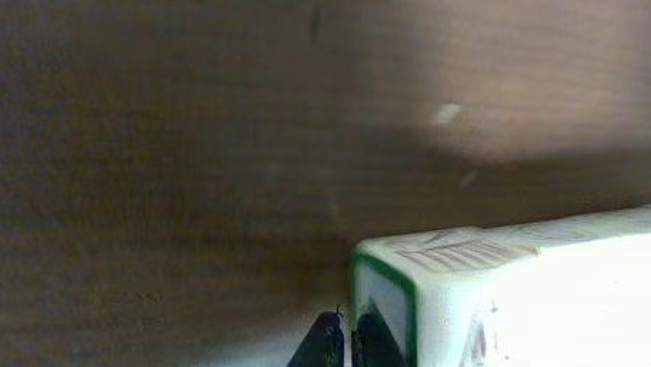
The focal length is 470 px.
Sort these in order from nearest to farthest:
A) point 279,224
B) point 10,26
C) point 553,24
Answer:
1. point 10,26
2. point 279,224
3. point 553,24

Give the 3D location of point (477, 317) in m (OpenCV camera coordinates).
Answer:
(0.028, 0.024, 0.083)

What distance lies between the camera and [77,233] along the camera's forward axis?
0.085 m

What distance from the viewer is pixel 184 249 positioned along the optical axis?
0.092 meters

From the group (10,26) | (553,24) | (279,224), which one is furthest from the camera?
(553,24)

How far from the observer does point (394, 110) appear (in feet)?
0.344

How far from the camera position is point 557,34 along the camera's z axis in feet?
0.394

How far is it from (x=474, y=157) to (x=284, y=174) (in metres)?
0.050

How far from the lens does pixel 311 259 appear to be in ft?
0.338

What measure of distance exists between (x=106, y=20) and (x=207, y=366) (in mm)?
69

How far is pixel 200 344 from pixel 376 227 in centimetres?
4.5

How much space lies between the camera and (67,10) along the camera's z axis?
7.9 cm

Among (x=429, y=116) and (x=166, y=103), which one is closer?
(x=166, y=103)

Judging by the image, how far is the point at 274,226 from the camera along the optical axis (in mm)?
99

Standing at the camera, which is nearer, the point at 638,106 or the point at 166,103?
the point at 166,103

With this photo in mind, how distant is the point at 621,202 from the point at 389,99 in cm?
9.1

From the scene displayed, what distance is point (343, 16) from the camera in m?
0.097

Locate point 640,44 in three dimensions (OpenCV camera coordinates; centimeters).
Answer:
(9.5, -4.2, 13.3)

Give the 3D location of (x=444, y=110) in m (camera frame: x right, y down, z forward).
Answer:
(0.029, -0.018, 0.110)

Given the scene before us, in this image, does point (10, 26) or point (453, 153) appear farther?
point (453, 153)

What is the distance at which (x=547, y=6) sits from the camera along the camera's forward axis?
0.385 ft

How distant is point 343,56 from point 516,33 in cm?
4.9
